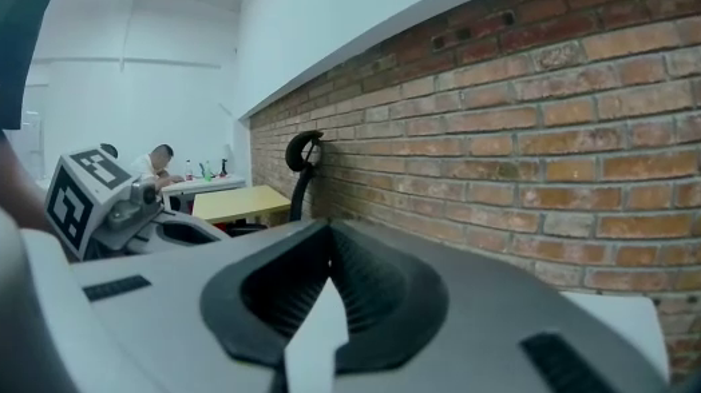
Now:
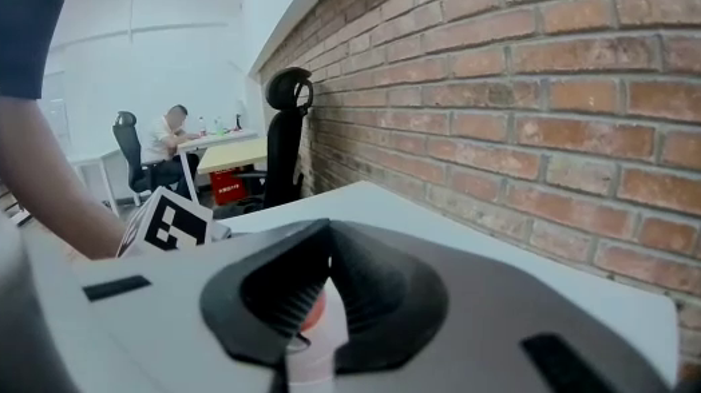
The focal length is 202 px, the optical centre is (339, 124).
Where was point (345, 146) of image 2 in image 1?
[357, 205]
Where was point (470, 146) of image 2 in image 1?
[483, 210]
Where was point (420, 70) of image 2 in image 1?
[440, 146]
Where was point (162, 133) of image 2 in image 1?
[145, 172]
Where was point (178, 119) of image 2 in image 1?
[163, 159]
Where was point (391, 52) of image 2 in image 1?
[411, 127]
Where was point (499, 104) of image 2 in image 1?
[507, 178]
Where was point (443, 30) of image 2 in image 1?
[461, 115]
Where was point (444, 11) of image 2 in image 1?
[463, 100]
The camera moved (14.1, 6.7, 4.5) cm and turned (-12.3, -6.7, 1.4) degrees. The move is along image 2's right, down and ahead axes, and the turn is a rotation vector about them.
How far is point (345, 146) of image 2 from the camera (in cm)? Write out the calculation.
Same point in image 1: (357, 205)
Lens distortion: small
Without the rotation = (357, 205) rotated by (12.3, 6.7, -1.4) degrees = (381, 158)
Shift in x = 381 − 345 = 36 px
Pixels from centre = 381 − 339 = 42 px
Depth = (focal length × move right − pixels from centre × move ahead) / shift = (202 × 14.1 − 42 × 4.5) / 36 = (2848.2 − 189) / 36 = 2659.2 / 36 = 73.9 cm
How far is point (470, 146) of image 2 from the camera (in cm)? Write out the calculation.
Same point in image 1: (483, 210)
Lens distortion: too large to triangulate
Depth by eye ≈ 34.4 cm
